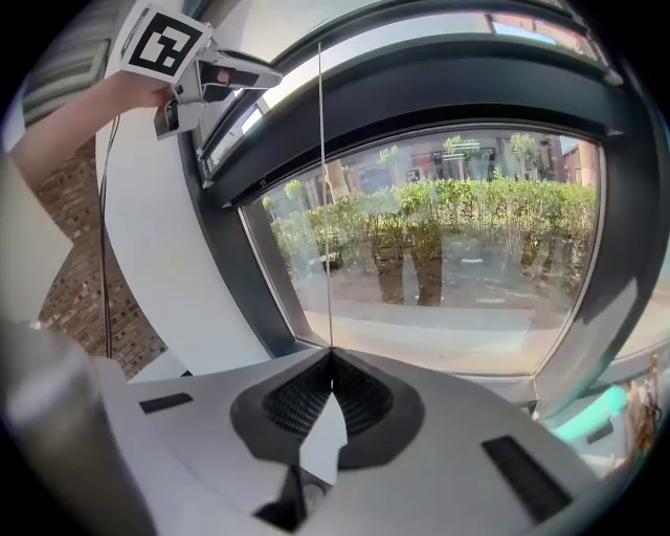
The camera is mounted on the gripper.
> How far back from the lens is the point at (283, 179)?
Approximately 312 mm
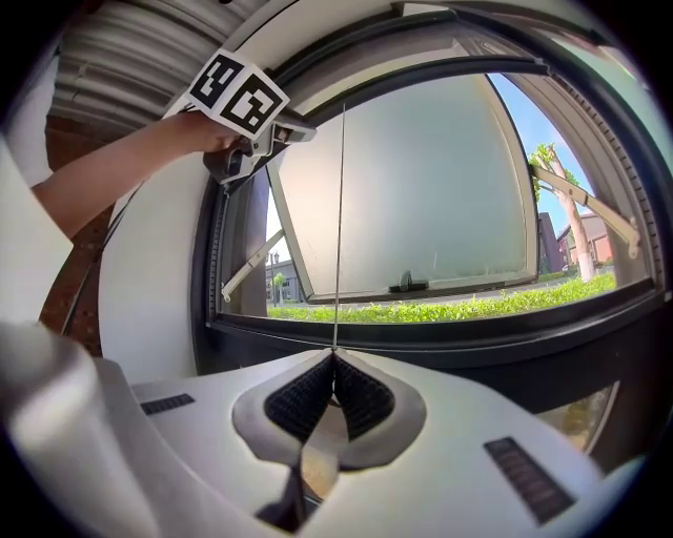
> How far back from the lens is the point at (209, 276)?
Approximately 336 mm
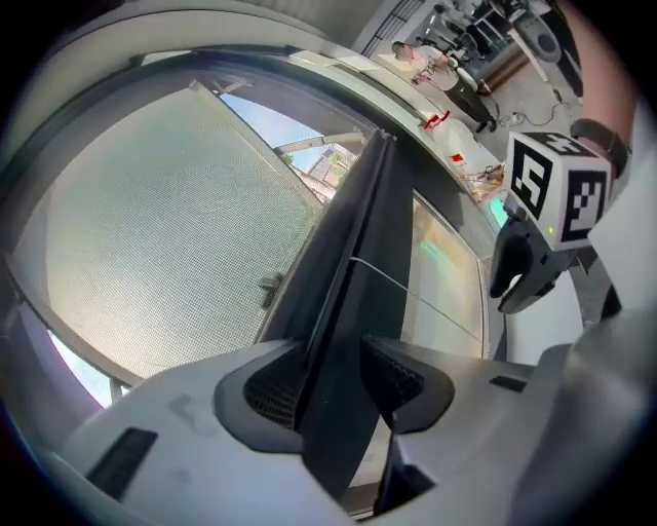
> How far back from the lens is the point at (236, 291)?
Approximately 387 mm
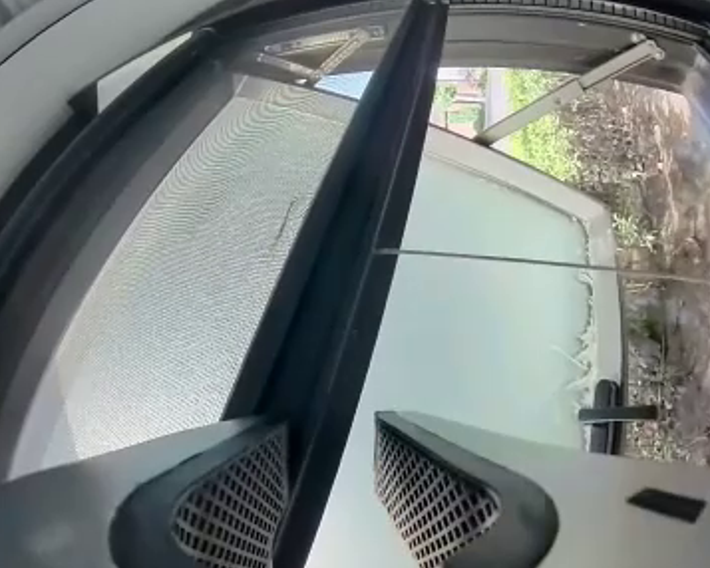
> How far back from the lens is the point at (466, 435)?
Approximately 92 mm
